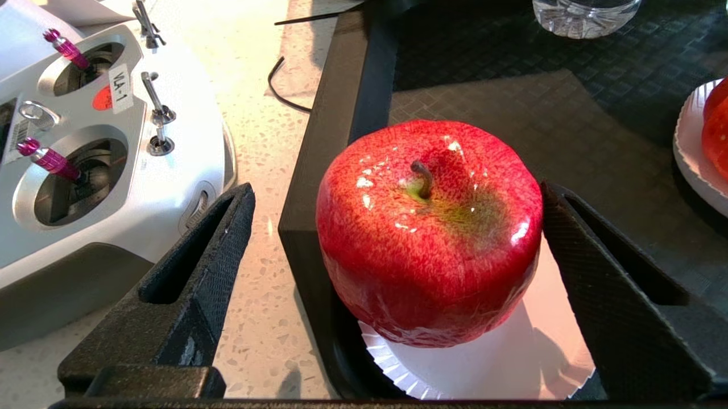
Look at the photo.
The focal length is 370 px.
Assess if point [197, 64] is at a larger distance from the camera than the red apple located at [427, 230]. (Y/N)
Y

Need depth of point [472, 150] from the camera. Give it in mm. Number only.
116

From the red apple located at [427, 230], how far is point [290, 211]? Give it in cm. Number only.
9.0

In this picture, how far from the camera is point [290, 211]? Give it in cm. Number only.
17.7

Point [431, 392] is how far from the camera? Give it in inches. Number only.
5.6

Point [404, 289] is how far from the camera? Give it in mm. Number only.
102

